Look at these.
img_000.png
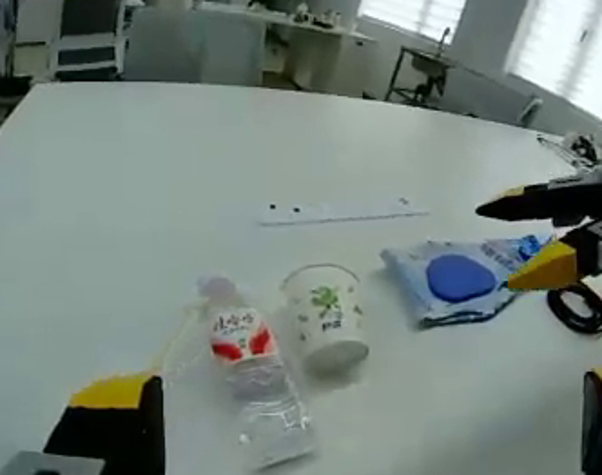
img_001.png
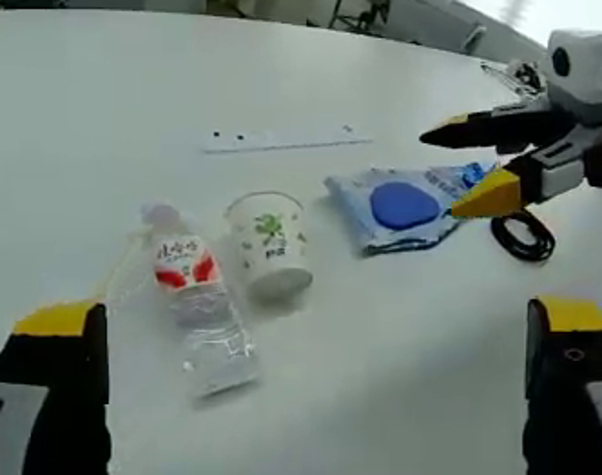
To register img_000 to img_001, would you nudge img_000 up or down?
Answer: up
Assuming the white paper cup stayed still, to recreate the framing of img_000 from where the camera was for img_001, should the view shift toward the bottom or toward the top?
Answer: toward the top
